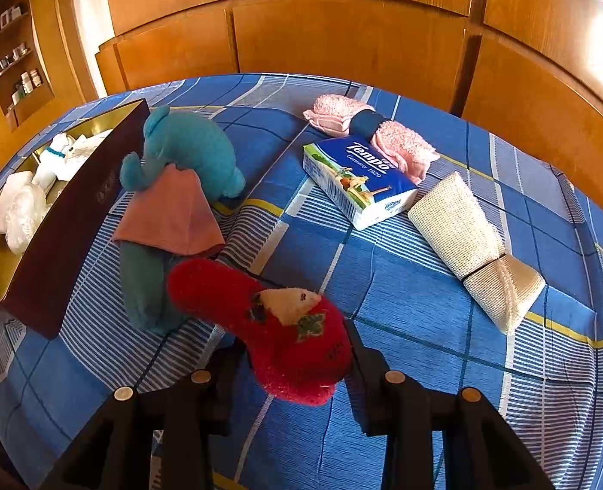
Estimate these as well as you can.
Let me know the depth of the surface at (282, 410). Answer in centimeters. Spell it out. Ten centimetres.
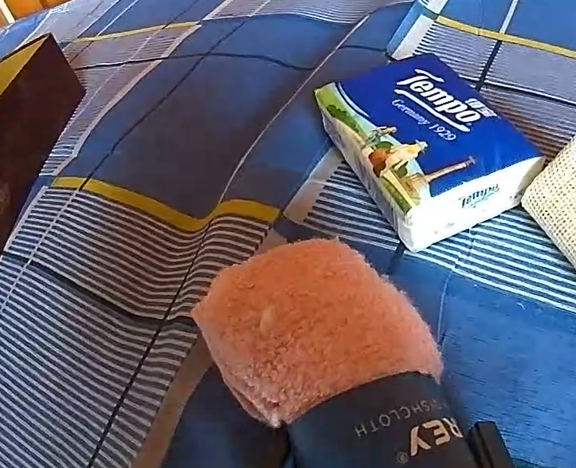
Let me know the depth of the surface at (333, 1). Answer in centimeters. Spell it out. Thirty centimetres.
